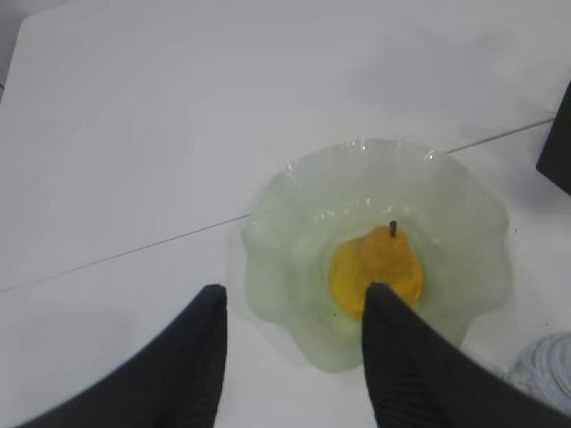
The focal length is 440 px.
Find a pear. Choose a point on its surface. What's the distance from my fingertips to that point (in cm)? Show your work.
Where the fingertips would meet: at (293, 315), depth ≈ 12.0 cm
Pear: at (376, 269), depth ≈ 32.5 cm
Ahead = object depth − fingertip depth = 32.5 − 12.0 = 20.5 cm
Right of the fingertips ≈ 6.5 cm
Down from the fingertips ≈ 2.0 cm
Total distance = √(ahead² + right² + down²) = √(20.5² + 6.5² + 2.0²) = 21.6 cm
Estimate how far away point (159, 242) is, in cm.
47.5
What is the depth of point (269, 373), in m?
0.367
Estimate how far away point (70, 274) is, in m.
0.470
